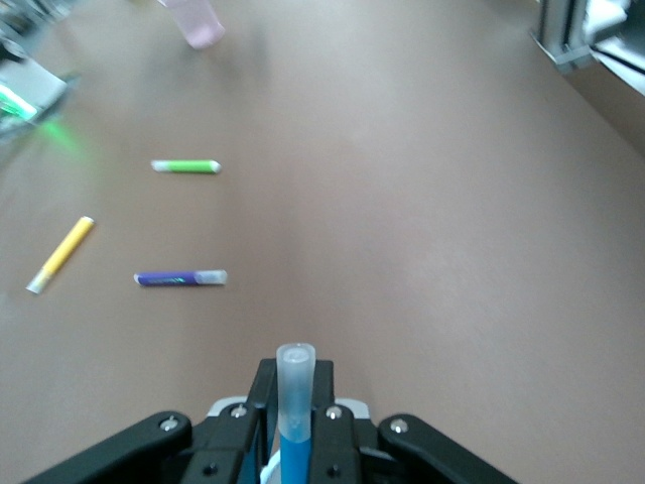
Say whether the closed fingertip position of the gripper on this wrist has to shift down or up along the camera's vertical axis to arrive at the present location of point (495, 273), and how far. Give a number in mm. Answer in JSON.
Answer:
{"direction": "up", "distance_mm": 33}

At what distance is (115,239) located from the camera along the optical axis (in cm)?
57.1

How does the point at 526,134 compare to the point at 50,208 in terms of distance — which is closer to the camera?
the point at 526,134

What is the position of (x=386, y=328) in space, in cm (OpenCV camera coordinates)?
(5.6, 7.8, 35.7)

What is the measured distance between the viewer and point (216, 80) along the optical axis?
0.733 metres

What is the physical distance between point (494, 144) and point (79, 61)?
3.767 feet

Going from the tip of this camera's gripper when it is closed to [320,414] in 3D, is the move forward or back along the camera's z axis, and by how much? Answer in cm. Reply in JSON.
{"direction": "back", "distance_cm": 4.6}

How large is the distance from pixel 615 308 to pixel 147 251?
52.5 centimetres

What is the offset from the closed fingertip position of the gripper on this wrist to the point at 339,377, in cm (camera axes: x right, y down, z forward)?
(2.3, 6.0, 18.4)

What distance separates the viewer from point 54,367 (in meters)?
0.474

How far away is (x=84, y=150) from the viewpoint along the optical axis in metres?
0.760

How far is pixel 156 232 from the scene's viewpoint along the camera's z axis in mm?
547

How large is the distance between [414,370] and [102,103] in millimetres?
879

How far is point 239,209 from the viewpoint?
1.688 feet

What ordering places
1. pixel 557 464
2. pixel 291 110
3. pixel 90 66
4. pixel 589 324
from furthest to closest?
pixel 90 66
pixel 291 110
pixel 589 324
pixel 557 464

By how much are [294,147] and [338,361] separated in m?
0.310

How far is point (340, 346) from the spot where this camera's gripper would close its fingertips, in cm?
20.5

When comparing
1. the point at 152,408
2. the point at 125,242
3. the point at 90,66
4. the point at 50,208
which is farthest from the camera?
the point at 90,66

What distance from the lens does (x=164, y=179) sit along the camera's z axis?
61.1 centimetres

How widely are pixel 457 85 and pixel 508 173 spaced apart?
16.7 cm

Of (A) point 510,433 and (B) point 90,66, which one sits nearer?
(A) point 510,433

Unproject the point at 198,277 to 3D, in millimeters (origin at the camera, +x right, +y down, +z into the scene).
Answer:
(-150, 40, 461)

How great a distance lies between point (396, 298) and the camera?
369 millimetres

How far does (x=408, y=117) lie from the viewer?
1.637ft

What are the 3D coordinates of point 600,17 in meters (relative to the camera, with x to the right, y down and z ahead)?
(0.316, -0.260, 0.445)

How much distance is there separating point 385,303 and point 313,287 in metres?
0.079

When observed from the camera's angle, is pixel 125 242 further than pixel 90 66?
No
